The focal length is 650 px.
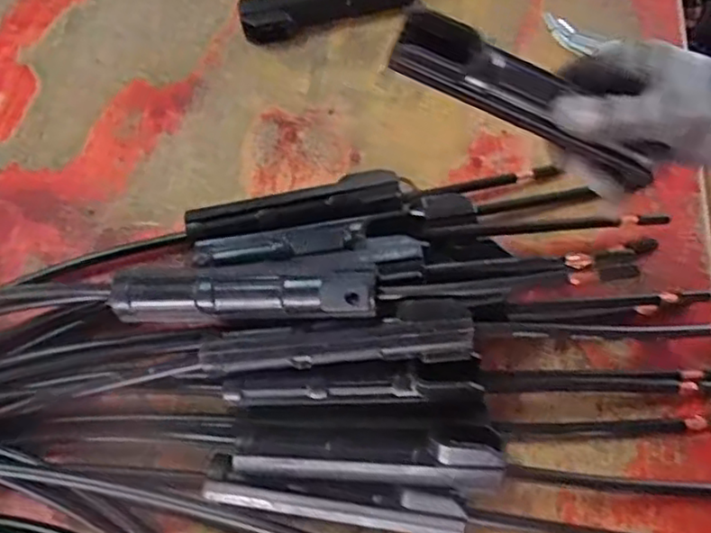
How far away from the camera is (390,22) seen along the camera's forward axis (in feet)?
1.935

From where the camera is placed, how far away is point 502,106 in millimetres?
338

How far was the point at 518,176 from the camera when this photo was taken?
51.6 centimetres

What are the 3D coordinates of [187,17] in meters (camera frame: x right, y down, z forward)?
(-0.153, -0.229, 0.613)

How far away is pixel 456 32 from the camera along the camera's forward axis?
1.077 ft

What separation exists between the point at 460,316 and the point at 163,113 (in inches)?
12.72

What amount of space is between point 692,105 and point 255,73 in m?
0.380

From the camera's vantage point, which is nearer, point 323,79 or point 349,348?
point 349,348

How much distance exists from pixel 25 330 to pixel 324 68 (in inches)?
12.37

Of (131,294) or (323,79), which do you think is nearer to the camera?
(131,294)

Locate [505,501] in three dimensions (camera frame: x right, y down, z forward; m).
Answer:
(0.093, 0.147, 0.402)

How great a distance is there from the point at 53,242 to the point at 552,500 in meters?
0.398

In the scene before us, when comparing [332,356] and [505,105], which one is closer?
[505,105]

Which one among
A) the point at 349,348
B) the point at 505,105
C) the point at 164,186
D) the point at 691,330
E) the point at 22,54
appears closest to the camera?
the point at 505,105

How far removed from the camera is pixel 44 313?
1.519 ft

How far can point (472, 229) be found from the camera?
0.455m

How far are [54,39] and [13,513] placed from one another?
1.327 feet

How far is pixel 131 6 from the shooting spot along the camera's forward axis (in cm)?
62.2

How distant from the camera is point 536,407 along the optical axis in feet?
1.432

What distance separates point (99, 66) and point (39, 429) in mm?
324

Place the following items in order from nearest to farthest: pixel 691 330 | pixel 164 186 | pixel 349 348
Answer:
pixel 349 348, pixel 691 330, pixel 164 186

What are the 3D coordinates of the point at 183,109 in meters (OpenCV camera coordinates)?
(-0.143, -0.131, 0.557)

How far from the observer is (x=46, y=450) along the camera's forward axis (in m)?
0.407
